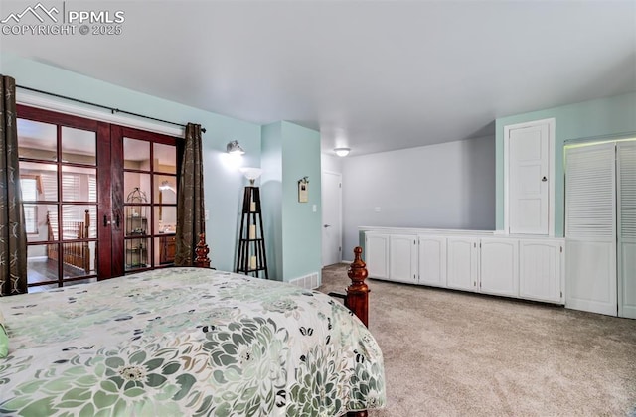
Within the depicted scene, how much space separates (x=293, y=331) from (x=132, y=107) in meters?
2.91

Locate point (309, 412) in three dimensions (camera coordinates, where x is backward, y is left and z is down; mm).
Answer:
(-1354, 38, 924)

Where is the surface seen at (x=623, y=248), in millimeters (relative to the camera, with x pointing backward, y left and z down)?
(-3336, -3409, 449)

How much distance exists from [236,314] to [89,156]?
251 cm

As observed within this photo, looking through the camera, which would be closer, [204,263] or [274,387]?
[274,387]

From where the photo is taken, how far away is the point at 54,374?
0.86 m

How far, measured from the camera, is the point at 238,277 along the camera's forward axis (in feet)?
6.71

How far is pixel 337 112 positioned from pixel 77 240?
301cm

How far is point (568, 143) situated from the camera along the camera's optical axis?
3627 mm

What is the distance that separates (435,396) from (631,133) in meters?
3.64

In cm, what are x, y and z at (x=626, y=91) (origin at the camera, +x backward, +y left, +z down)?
(-320, -331, -125)

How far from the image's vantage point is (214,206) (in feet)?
12.3

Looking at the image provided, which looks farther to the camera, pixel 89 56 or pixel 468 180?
pixel 468 180

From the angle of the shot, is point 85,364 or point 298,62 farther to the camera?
point 298,62

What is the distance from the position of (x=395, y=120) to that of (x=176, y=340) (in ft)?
12.4

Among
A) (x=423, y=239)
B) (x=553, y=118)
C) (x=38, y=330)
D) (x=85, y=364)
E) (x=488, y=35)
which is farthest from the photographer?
(x=423, y=239)

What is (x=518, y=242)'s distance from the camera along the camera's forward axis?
12.8 ft

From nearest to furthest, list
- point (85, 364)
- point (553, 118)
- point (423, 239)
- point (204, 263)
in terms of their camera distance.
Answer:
point (85, 364) < point (204, 263) < point (553, 118) < point (423, 239)

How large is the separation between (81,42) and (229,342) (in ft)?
8.00

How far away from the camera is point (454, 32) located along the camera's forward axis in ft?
6.82

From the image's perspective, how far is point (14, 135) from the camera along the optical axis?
7.41 ft

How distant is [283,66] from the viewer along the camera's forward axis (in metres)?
2.53

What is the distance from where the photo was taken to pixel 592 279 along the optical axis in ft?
11.5
